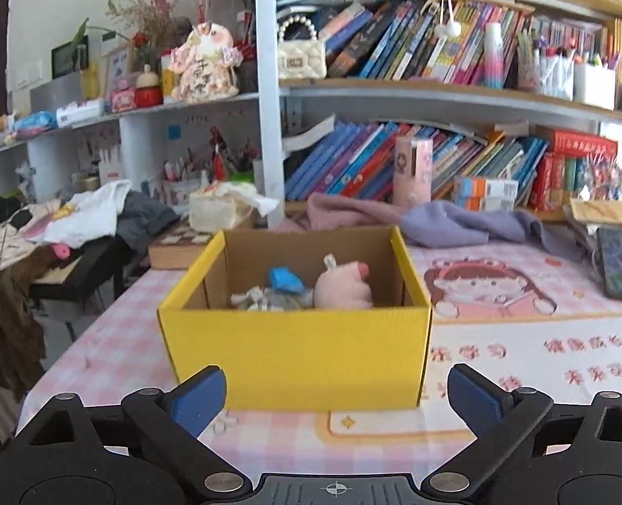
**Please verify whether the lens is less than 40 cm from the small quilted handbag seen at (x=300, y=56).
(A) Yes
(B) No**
(B) No

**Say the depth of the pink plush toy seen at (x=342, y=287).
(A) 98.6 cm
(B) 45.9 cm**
(B) 45.9 cm

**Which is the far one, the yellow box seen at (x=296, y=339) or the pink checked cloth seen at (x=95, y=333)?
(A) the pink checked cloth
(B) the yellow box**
(A) the pink checked cloth

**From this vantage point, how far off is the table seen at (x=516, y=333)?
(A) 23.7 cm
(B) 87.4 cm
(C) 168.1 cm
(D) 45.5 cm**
(D) 45.5 cm

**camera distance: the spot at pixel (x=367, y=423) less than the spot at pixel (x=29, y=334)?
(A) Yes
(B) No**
(A) Yes

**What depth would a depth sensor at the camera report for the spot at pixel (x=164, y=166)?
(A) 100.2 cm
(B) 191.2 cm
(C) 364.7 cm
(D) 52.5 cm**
(A) 100.2 cm

